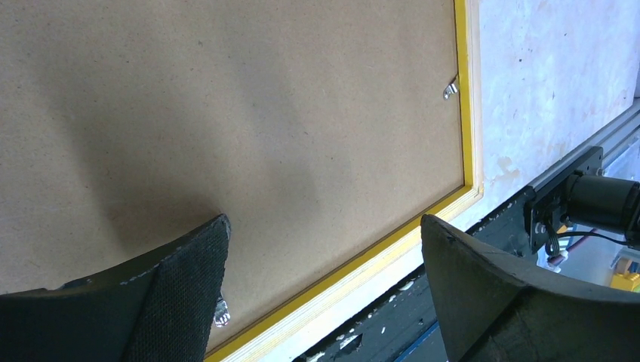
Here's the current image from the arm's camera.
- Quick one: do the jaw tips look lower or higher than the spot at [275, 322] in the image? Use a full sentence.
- In the image, the jaw tips appear higher than the spot at [275, 322].
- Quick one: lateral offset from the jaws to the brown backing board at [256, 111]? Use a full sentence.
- To be in line with the brown backing board, the fingertips should slide 3.3 cm left.
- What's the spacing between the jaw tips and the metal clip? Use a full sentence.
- Measured from the fingertips, the metal clip is 15.3 cm away.
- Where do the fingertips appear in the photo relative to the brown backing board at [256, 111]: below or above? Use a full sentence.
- The fingertips appear below the brown backing board at [256, 111] in the photo.
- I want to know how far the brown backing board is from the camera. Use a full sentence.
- The camera's distance to the brown backing board comes out to 15.6 cm.
